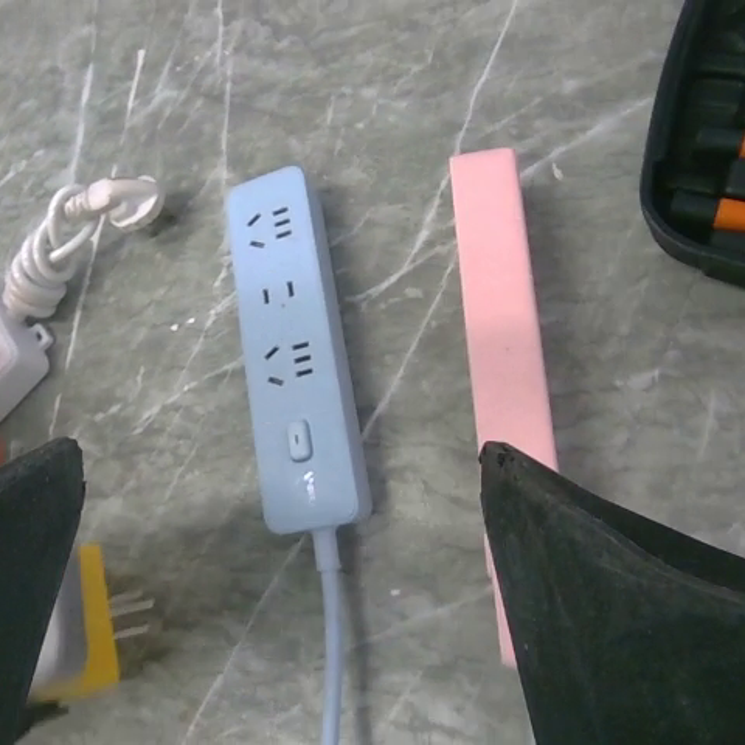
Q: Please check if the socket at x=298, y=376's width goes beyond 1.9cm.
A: yes
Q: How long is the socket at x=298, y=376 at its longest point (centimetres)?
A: 17.4cm
